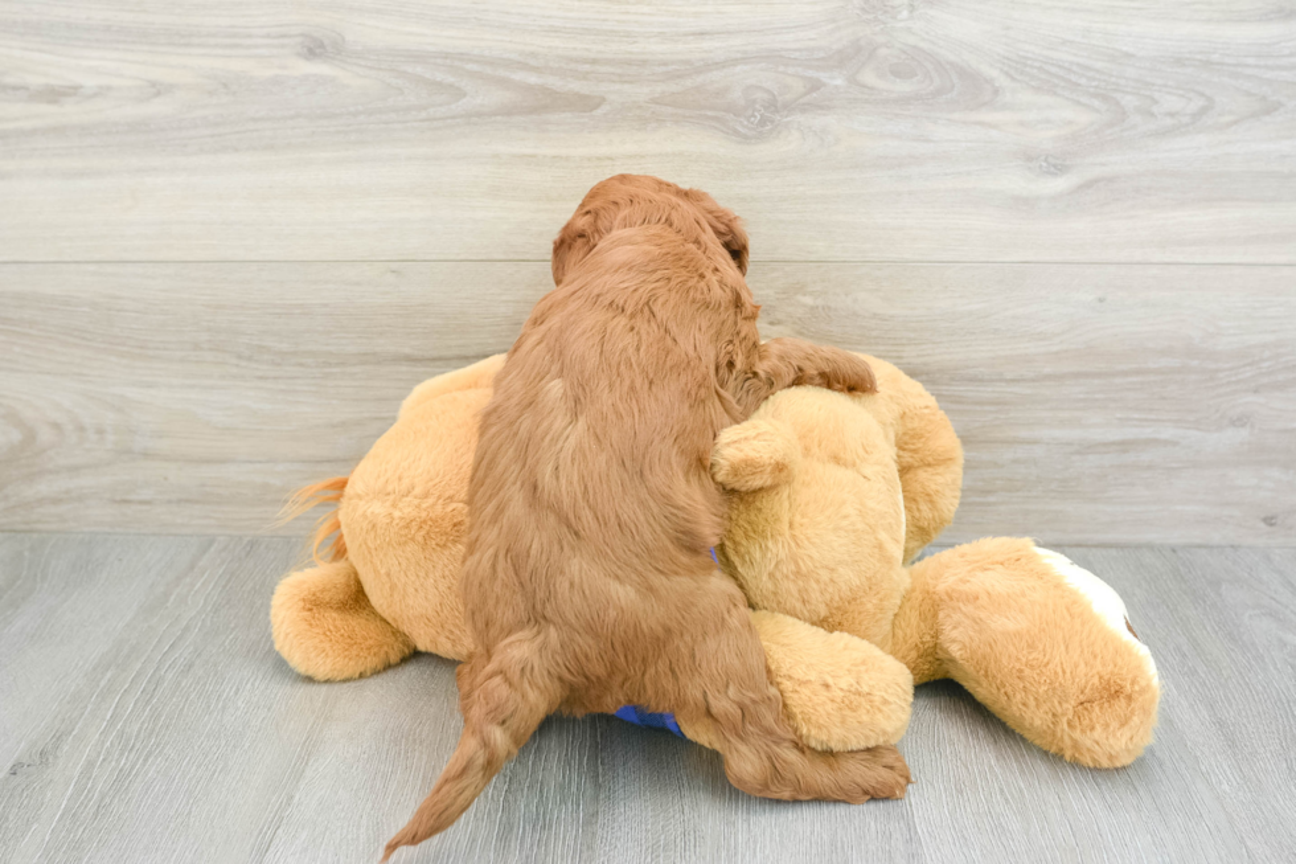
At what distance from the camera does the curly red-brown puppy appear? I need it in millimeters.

676 millimeters

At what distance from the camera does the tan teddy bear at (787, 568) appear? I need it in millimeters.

725 millimeters

